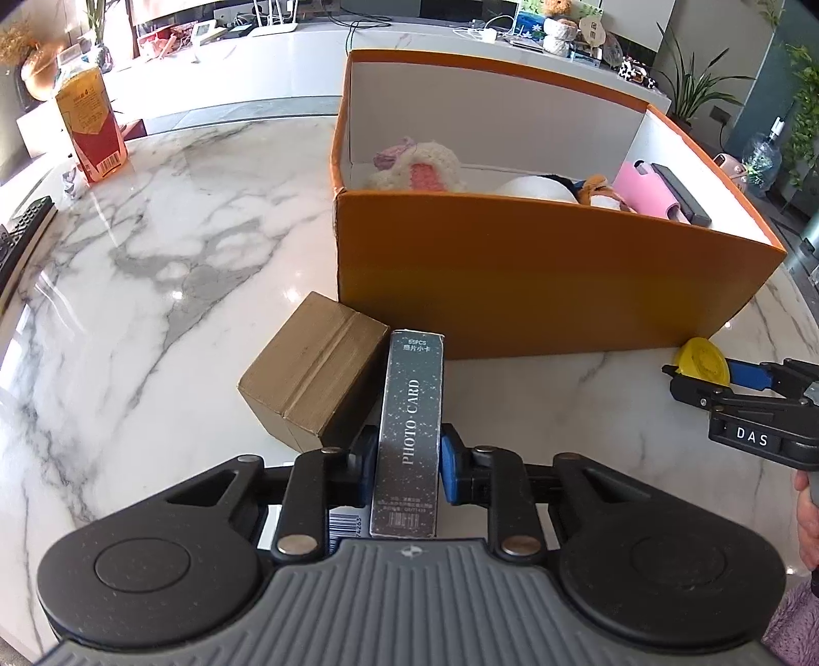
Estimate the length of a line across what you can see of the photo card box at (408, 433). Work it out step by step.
True size ≈ 2.2 cm
Endpoints: (379, 432), (440, 436)
Size in pixels = √((440 - 379)² + (436 - 432)²) = 61 px
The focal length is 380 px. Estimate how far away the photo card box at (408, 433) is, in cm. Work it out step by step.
Distance from the camera = focal length × true size / size in pixels = 380 × 2.2 / 61 = 13.7 cm
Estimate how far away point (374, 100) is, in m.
0.27
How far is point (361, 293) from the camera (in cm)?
16.7
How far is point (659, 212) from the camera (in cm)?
23.3
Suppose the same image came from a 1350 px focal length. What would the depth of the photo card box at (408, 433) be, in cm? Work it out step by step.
Distance from the camera = focal length × true size / size in pixels = 1350 × 2.2 / 61 = 48.7 cm
